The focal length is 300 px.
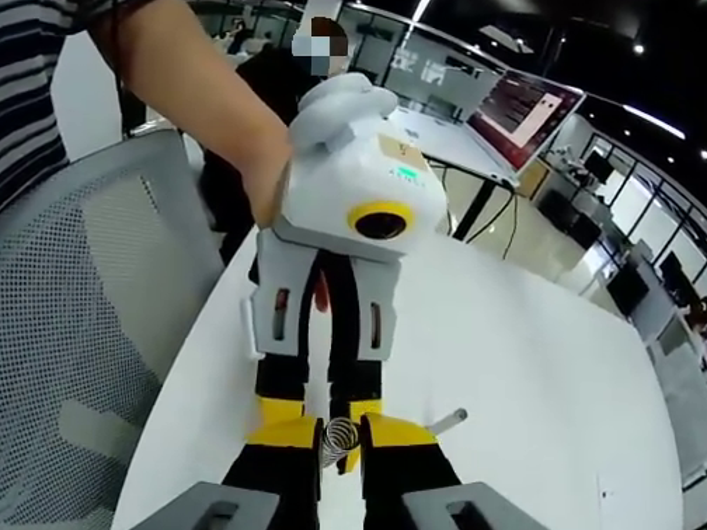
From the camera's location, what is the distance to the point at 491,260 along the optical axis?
0.56m

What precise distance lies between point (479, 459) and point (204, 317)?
0.32 meters

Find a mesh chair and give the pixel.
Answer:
(39, 379)

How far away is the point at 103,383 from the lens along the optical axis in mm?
162

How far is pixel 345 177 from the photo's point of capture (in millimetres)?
112

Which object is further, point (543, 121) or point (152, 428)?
point (543, 121)

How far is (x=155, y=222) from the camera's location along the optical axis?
227mm

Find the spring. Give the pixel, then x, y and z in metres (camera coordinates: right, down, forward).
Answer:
[338,439], at (-0.005, 0.076, 0.114)

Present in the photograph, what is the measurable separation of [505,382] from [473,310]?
0.12 meters

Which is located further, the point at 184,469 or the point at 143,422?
the point at 143,422

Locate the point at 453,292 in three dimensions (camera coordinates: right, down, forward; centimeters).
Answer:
(15.3, 4.0, 43.4)

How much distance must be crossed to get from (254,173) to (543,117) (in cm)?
58.2

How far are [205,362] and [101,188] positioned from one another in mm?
178

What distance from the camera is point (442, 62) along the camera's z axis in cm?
417.6

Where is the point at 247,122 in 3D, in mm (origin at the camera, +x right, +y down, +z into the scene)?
(-74, -105, 189)

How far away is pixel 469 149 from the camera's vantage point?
1.886ft

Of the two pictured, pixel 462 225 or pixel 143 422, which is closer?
pixel 143 422

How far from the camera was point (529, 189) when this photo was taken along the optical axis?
4.29 m

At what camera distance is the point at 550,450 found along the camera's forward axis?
0.26m
